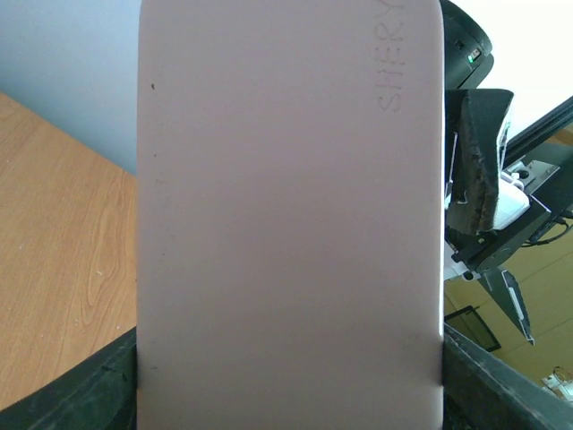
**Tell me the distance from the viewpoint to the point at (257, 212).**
Roughly 3.0in from the viewpoint.

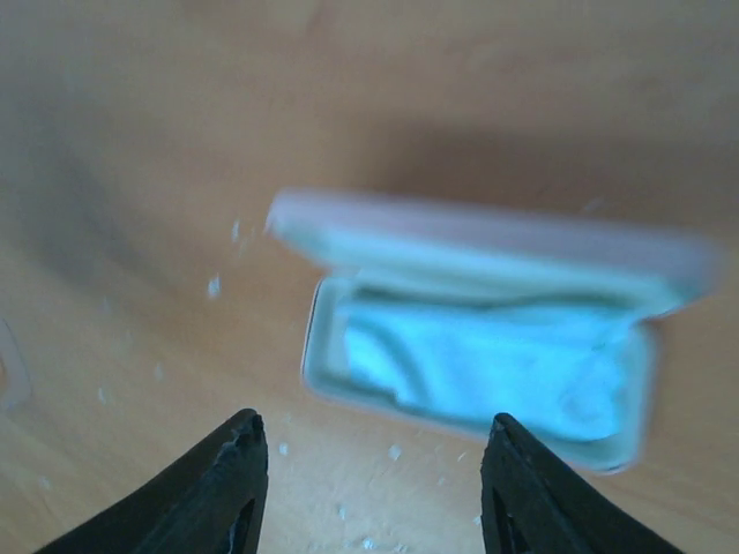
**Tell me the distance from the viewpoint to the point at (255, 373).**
Roughly 10.8in from the viewpoint.

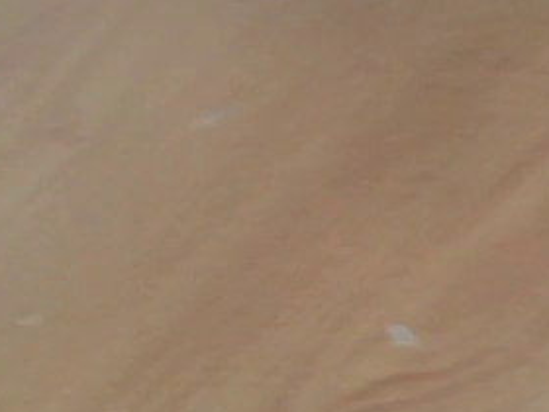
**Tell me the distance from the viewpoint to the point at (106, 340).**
Roughly 10.6in from the viewpoint.

